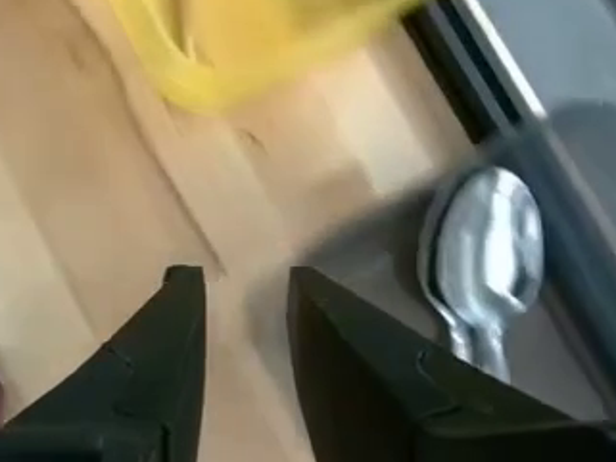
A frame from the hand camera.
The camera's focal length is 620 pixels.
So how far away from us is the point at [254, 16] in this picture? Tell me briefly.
In camera coordinates, the point at [254, 16] has a depth of 10.4 in.
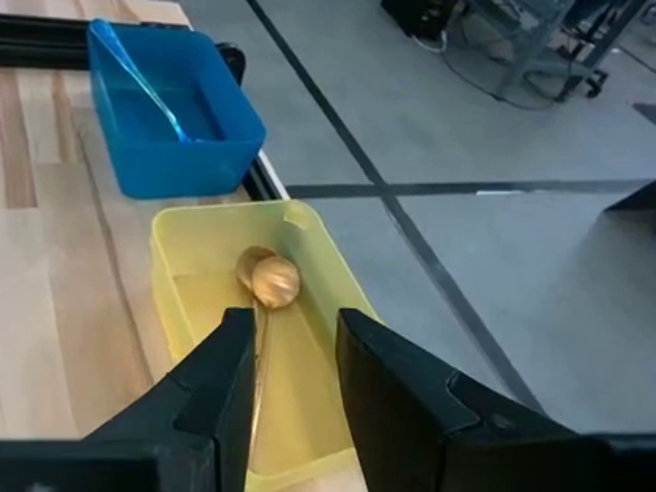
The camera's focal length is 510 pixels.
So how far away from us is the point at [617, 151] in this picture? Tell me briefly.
In camera coordinates, the point at [617, 151] has a depth of 122.4 in.
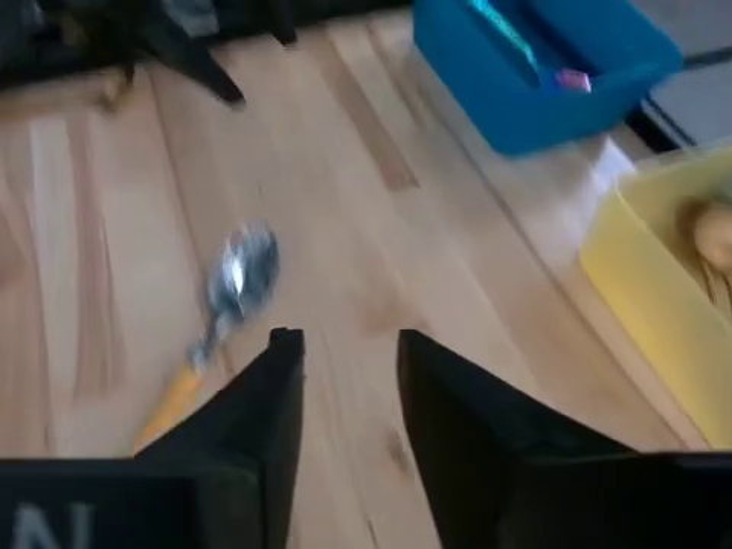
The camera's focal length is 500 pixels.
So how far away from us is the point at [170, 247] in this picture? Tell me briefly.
In camera coordinates, the point at [170, 247] has a depth of 12.4 in.
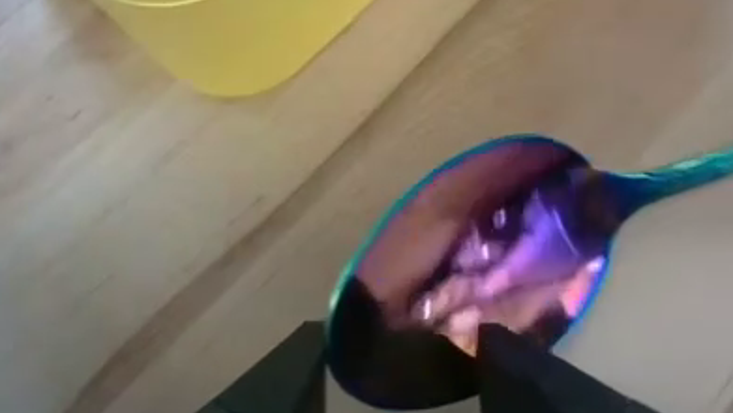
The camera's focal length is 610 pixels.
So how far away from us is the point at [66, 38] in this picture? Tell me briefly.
In camera coordinates, the point at [66, 38] has a depth of 5.6 in.
